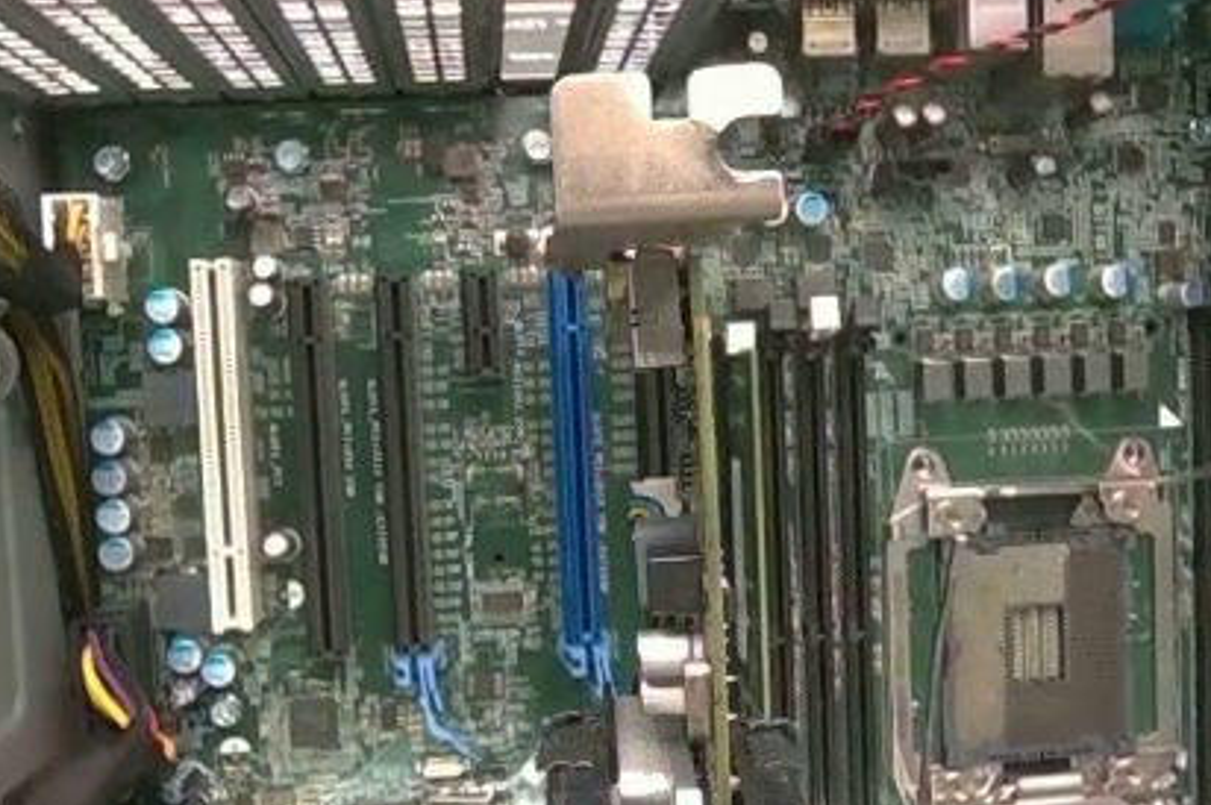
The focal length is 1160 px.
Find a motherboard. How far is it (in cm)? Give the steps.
Pixel: (401, 456)
Edges: (95, 496), (1196, 430)
Apparent size = √((1196 - 95)² + (496 - 430)²) = 1103 px
Real size ≈ 27.2 cm
Distance from the camera = focal length · real size / apparent size = 1160 · 27.2 / 1103 = 28.6 cm
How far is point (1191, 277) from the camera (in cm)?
29.3
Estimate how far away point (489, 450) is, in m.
0.28
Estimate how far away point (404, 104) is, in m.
0.28
